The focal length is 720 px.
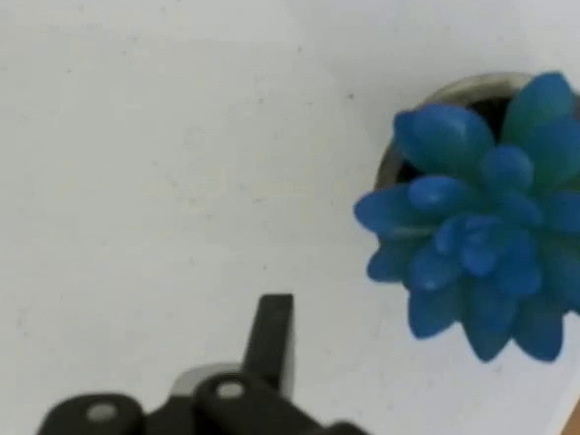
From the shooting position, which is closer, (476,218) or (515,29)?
(476,218)

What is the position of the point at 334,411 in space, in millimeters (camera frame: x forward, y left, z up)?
(239, -15, -65)

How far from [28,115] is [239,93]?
0.07 m

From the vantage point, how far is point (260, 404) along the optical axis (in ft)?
0.36

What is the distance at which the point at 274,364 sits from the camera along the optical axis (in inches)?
4.94

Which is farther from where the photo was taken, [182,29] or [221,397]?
[182,29]

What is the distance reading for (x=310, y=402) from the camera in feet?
0.79

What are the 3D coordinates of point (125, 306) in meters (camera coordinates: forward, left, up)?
(0.239, 0.053, -0.029)

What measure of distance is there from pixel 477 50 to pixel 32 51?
0.13 meters

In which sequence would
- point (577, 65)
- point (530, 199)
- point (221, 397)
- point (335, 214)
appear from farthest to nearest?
point (335, 214) > point (577, 65) > point (530, 199) > point (221, 397)

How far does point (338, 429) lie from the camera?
0.10 m

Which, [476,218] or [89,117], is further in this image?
[89,117]

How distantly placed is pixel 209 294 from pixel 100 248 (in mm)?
37

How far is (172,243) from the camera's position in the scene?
0.23 metres

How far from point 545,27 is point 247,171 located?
9.5cm

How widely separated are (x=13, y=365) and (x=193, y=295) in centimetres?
6.8

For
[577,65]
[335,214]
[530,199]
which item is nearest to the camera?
[530,199]

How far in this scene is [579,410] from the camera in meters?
0.23

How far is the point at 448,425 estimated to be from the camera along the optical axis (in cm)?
23.4

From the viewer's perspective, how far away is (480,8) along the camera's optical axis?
0.20m

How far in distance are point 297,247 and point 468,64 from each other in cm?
7.5

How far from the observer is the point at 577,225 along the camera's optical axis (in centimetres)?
14.3

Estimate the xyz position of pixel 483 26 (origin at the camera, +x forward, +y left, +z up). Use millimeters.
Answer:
(200, -54, 54)
